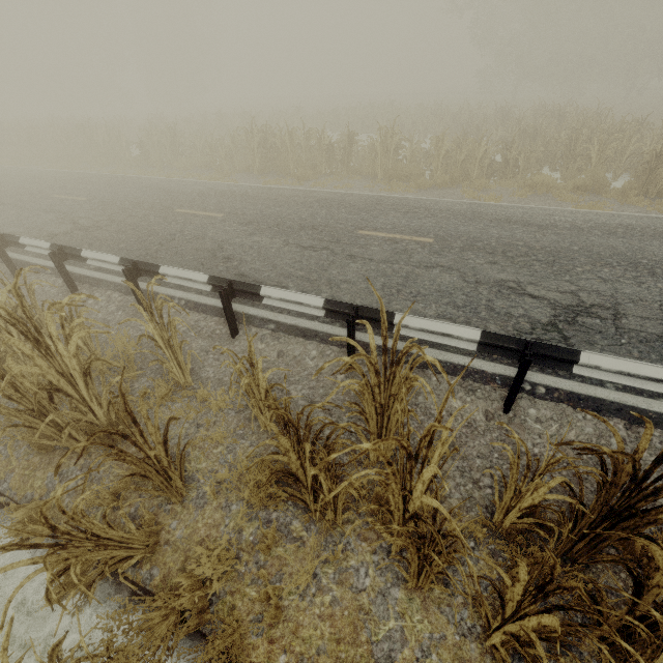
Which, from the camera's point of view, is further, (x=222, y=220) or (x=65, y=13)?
(x=65, y=13)

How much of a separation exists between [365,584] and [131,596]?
2.08m

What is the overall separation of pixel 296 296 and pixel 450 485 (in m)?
2.95

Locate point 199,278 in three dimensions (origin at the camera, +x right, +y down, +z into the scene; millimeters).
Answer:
(-2098, -847, 5266)

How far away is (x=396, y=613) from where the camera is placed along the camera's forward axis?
2562 millimetres

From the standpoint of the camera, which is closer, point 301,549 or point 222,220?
point 301,549

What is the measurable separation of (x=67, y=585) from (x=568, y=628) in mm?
3790

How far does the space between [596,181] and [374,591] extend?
13021mm

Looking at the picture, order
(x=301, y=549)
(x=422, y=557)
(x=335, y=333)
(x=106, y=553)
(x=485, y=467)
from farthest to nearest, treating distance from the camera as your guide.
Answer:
(x=335, y=333) > (x=485, y=467) > (x=301, y=549) > (x=106, y=553) > (x=422, y=557)

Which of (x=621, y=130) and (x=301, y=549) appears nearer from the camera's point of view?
(x=301, y=549)

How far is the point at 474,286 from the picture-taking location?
19.1 ft

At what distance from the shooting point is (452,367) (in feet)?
14.7

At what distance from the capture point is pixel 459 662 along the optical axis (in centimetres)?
234

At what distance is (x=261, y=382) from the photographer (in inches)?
134

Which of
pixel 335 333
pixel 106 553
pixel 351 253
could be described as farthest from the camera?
pixel 351 253

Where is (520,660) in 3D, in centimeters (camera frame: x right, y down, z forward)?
(133, 231, 233)

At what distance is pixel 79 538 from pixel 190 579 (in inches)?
36.2

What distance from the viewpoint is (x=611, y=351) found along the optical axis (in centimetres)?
445

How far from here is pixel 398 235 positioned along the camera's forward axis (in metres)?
7.71

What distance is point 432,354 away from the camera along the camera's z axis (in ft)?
15.2

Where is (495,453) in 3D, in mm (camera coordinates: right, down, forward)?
(1774, 1315, 3582)
